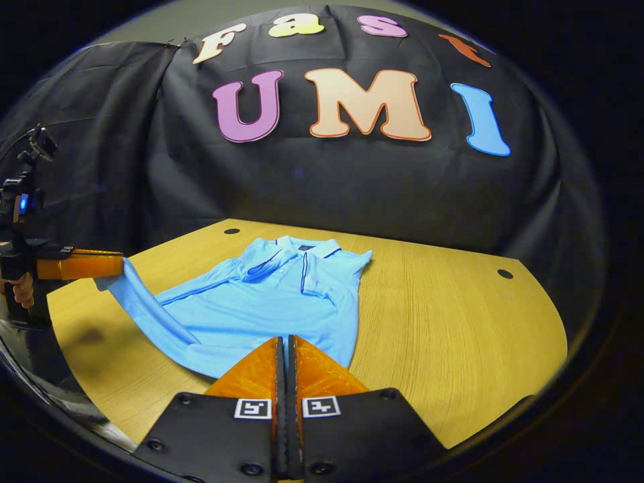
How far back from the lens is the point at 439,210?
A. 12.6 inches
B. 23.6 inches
B. 23.6 inches
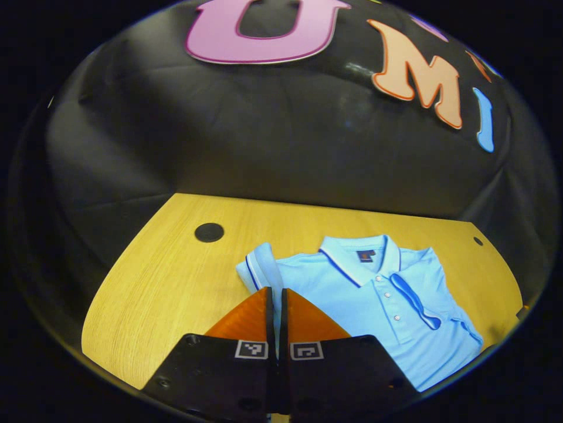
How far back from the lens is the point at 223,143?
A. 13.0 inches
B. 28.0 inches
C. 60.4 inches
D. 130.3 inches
A. 13.0 inches
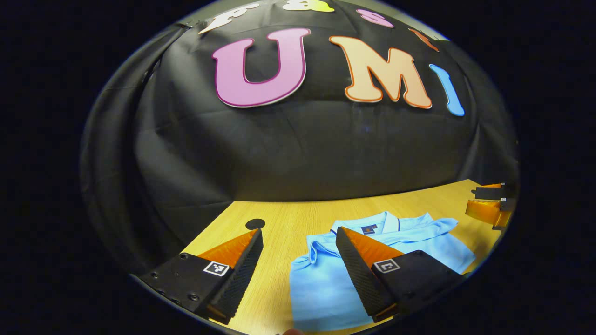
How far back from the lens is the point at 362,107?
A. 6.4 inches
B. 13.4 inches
B. 13.4 inches
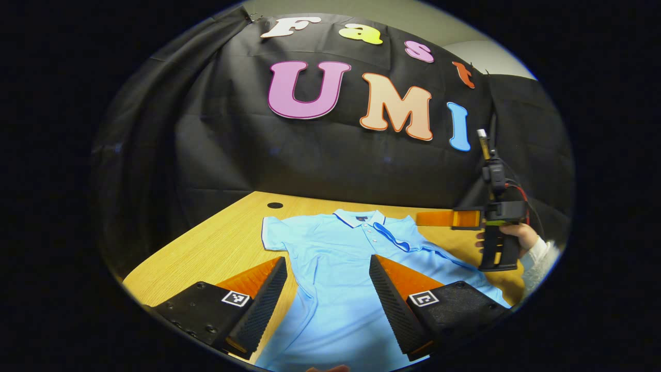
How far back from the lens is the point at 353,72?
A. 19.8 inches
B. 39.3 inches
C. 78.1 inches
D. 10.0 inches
A. 19.8 inches
